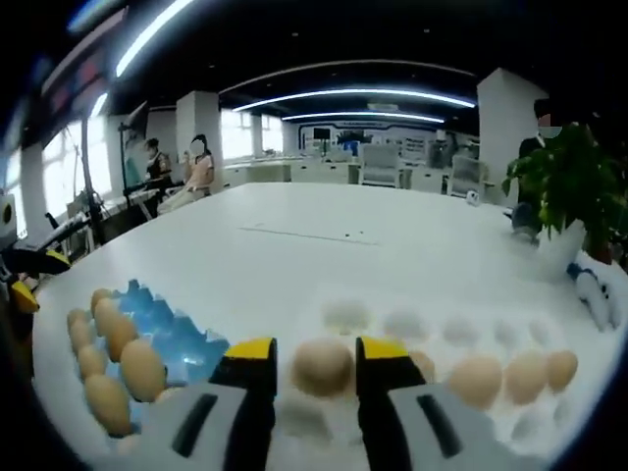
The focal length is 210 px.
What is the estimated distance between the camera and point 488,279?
0.231 m

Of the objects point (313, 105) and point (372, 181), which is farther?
point (313, 105)

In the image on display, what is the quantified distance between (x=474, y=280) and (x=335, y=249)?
0.232 m

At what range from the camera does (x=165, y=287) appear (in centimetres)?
24.2

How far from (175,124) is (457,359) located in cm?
566.3

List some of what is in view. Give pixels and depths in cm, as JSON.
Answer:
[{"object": "blue tray", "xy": [182, 339], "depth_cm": 14.0}, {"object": "white moulded tray", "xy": [461, 328], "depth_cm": 13.4}, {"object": "tan egg", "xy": [322, 366], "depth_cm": 10.5}]

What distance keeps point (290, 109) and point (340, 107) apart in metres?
1.497

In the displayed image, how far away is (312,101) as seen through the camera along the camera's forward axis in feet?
16.666

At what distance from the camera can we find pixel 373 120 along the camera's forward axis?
5.432 metres

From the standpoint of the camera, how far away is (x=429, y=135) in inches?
202.59

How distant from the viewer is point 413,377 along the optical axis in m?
0.065

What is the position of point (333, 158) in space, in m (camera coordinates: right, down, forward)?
(0.216, -1.104, 2.549)

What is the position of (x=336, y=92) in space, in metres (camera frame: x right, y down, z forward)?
(0.466, -3.603, 3.990)

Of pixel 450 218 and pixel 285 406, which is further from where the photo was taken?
pixel 450 218

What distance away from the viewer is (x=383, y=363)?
7.9 cm

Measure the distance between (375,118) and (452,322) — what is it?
6756mm

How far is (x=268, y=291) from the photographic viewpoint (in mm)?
243

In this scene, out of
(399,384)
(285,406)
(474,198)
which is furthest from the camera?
(474,198)
